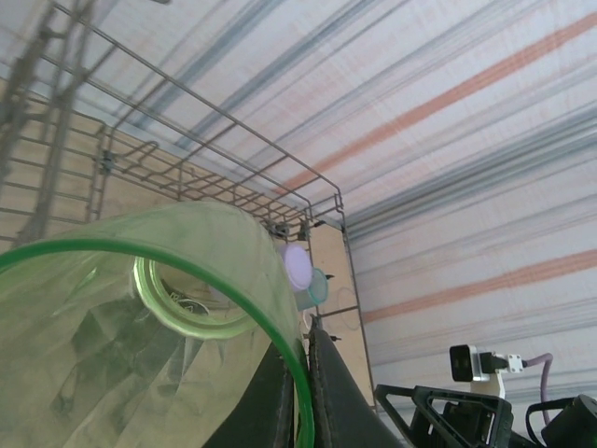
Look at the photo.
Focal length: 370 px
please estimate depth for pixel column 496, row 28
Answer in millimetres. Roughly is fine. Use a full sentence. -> Looking through the camera, pixel column 496, row 28 is about 524mm away.
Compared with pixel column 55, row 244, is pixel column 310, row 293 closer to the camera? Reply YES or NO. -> NO
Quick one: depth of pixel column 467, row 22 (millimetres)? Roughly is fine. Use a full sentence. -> Relative to the camera, pixel column 467, row 22 sits at a depth of 509mm.
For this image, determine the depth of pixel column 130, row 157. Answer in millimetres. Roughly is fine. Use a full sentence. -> The distance between the camera and pixel column 130, row 157 comes out to 544mm.
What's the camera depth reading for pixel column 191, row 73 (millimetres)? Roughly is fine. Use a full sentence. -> In camera coordinates, pixel column 191, row 73 has a depth of 521mm.
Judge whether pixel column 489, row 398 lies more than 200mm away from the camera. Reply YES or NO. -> YES
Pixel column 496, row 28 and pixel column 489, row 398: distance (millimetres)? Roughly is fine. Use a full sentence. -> The distance from pixel column 496, row 28 to pixel column 489, row 398 is 496mm.
